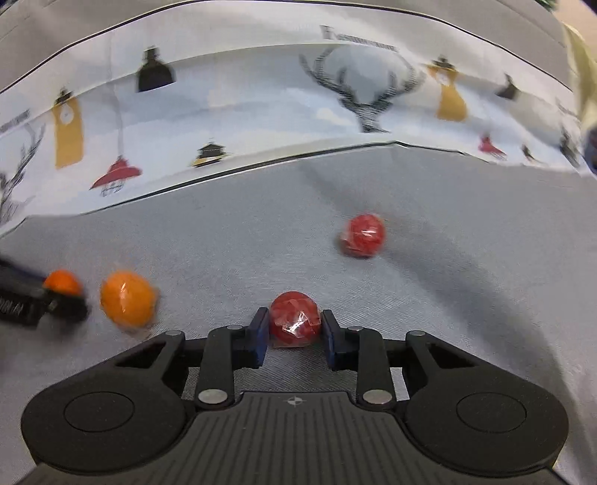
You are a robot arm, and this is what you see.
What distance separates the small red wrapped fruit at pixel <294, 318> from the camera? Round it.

about 13 centimeters

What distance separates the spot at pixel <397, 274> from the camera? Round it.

about 19 centimeters

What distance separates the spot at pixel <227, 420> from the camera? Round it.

about 5 centimeters

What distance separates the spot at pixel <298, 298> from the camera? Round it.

about 13 centimeters

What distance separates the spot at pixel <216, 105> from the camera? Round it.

about 33 centimeters

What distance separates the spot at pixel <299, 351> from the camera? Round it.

about 15 centimeters

